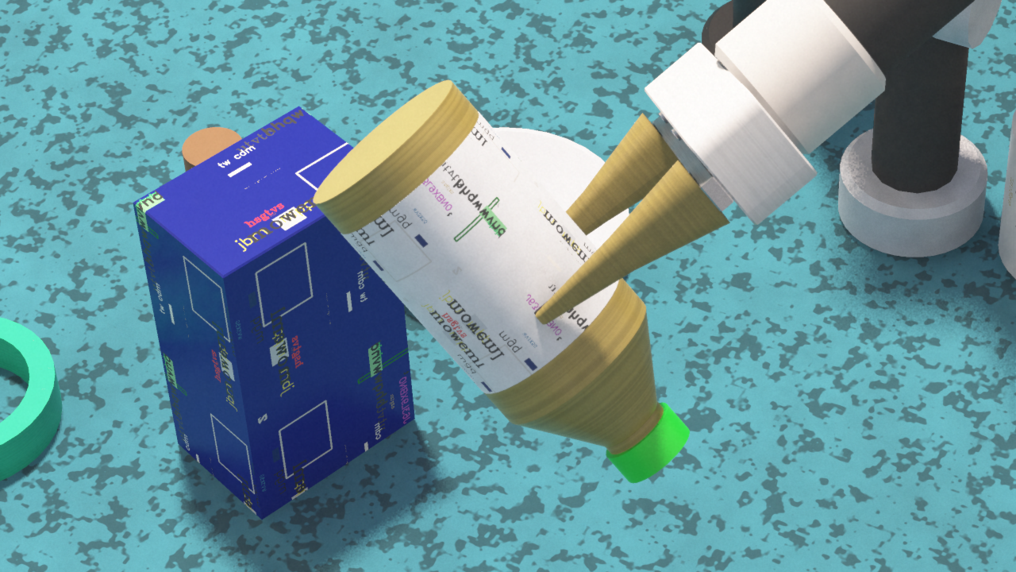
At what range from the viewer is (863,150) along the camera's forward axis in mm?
1475

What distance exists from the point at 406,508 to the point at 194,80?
356mm

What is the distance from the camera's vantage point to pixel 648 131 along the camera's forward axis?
1046mm

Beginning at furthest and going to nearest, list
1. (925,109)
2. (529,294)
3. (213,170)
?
1. (925,109)
2. (213,170)
3. (529,294)

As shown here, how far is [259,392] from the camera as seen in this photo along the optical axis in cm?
129.9

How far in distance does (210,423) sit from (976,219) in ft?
1.391

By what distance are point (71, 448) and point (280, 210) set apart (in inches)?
8.18

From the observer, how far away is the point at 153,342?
4.741 feet

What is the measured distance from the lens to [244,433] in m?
1.313

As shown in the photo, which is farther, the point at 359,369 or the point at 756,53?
the point at 359,369

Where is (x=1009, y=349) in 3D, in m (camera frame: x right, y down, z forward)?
(0.257, 0.032, 1.415)

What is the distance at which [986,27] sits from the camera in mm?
1381

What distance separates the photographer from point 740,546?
132.9 cm

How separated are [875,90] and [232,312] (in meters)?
0.375

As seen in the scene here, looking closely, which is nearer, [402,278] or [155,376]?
[402,278]

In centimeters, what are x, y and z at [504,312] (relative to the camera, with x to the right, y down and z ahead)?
(-0.1, 0.9, 98.5)

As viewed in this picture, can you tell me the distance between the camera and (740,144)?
0.948m
